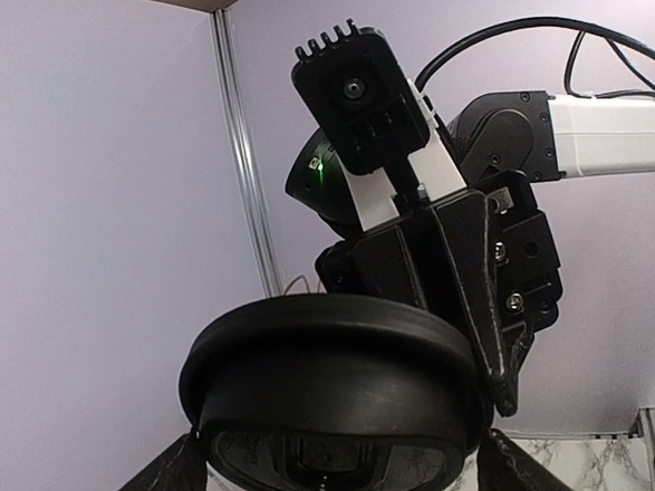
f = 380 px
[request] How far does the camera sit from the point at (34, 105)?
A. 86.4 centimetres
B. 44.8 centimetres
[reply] B
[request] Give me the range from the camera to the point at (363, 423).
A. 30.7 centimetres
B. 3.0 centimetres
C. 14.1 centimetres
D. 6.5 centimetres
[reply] D
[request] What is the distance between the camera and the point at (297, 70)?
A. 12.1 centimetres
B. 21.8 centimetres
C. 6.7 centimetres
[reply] A
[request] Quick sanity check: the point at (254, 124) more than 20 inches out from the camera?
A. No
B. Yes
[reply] B
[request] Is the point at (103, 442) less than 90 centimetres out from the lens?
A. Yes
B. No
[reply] A
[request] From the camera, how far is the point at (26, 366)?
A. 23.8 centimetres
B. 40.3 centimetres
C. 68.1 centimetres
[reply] B
